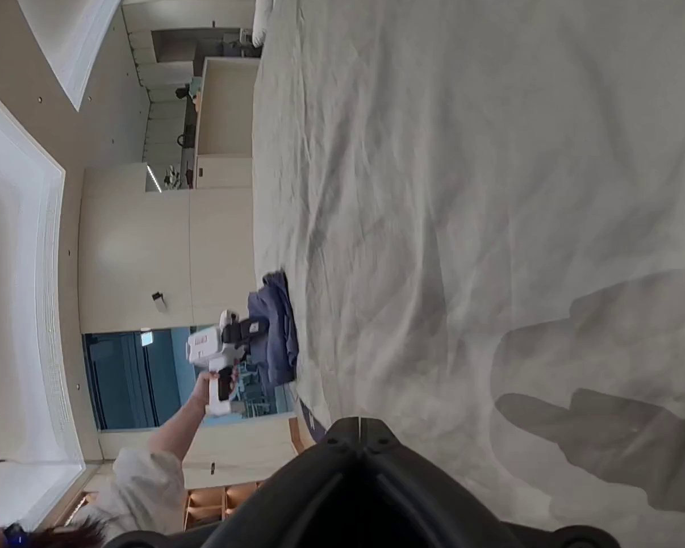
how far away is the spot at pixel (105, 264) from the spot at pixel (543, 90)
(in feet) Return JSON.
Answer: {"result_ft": 12.9}
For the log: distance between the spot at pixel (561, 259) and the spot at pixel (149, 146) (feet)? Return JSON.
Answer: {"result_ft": 23.9}
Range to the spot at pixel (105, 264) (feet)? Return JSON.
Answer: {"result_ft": 9.7}
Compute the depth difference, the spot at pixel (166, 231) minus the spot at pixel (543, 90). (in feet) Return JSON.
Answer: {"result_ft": 10.4}
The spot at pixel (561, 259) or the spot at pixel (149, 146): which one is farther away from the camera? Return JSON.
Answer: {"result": "spot at pixel (149, 146)"}
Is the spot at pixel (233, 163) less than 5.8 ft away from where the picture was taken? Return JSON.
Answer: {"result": false}
